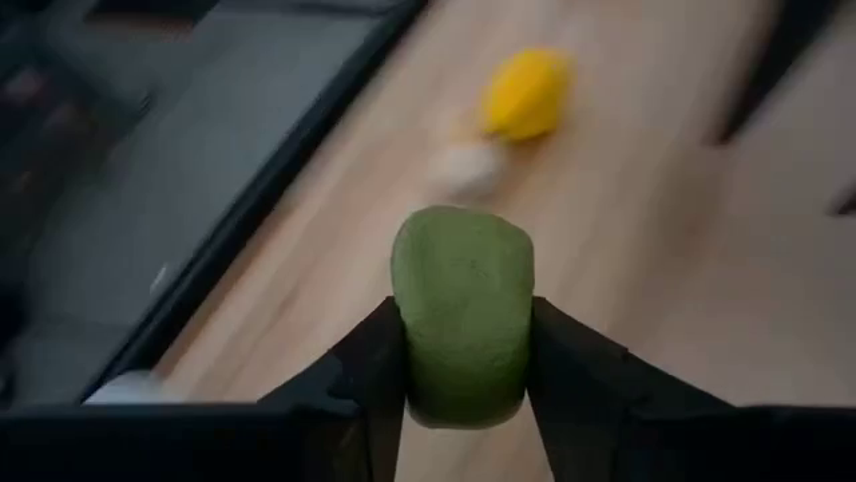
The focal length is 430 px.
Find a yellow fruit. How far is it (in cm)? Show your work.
Location: (530, 85)
Endpoints: (513, 140), (538, 50)
Apparent size = sqrt((538 - 513)^2 + (140 - 50)^2) = 93 px
Actual size ≈ 5.6 cm
Distance from the camera = focal length * actual size / apparent size = 430 * 5.6 / 93 = 25.9 cm
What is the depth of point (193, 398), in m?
0.270
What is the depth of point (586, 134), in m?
0.275
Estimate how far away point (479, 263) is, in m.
0.095
